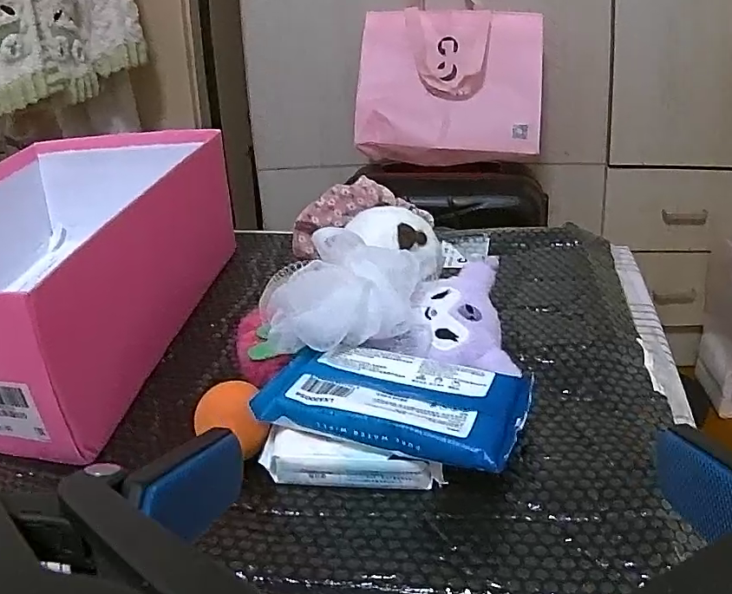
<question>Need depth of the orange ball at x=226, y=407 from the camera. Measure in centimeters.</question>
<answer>Approximately 31.9 centimeters.</answer>
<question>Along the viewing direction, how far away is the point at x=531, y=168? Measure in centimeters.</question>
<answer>About 119.5 centimeters from the camera.</answer>
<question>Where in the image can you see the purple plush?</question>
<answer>x=467, y=316</answer>
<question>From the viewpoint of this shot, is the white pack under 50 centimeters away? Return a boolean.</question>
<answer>true</answer>
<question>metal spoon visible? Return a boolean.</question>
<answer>false</answer>
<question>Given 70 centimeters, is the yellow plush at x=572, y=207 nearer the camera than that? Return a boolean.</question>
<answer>No yellow plush in view, so I can't say.</answer>
